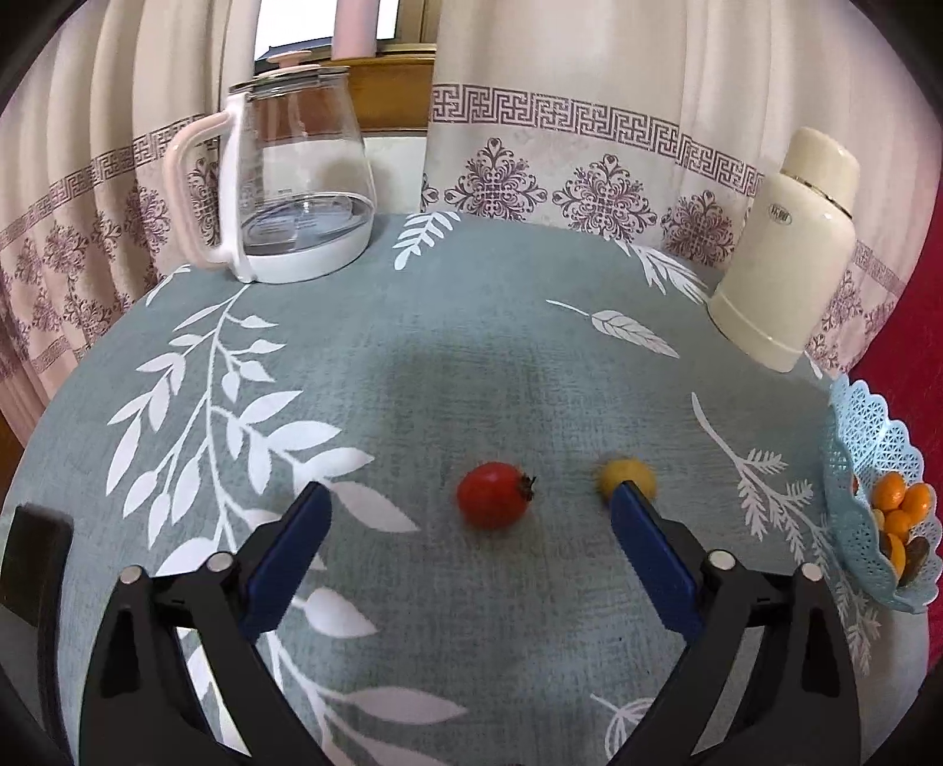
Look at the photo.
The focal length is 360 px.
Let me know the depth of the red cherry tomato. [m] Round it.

0.14

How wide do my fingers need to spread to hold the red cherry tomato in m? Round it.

0.03

